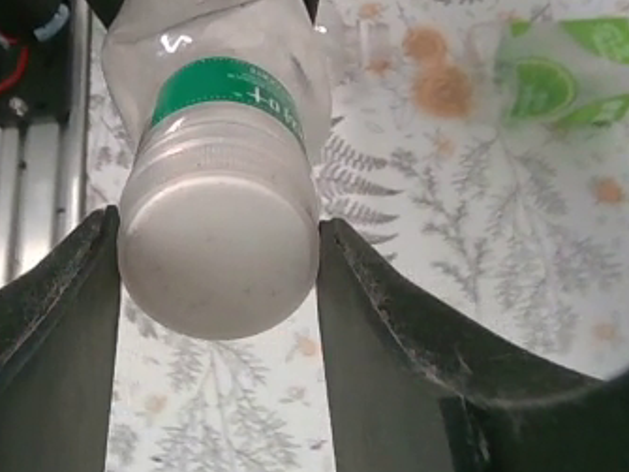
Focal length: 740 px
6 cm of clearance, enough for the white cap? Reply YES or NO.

YES

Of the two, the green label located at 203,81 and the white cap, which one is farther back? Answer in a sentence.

The more distant is the green label.

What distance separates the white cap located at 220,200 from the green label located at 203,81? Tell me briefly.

About 4.7 cm.

